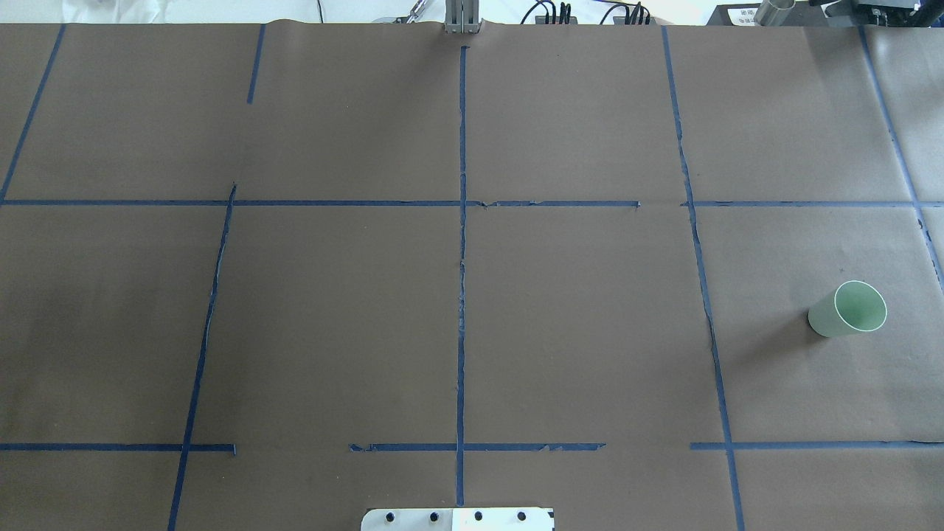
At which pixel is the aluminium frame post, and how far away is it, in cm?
(462, 16), 99.0 cm
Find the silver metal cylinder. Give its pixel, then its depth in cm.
(769, 12), 107.7 cm
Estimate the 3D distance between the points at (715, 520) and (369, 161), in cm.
79.1
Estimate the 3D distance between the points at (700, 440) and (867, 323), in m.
0.310
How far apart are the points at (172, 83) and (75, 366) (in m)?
0.543
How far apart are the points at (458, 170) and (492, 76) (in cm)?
21.6
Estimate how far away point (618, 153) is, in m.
0.935
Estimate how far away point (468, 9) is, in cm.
97.7
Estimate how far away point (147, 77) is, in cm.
98.4
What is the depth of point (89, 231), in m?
0.870
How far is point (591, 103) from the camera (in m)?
0.975
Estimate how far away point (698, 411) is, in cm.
77.8
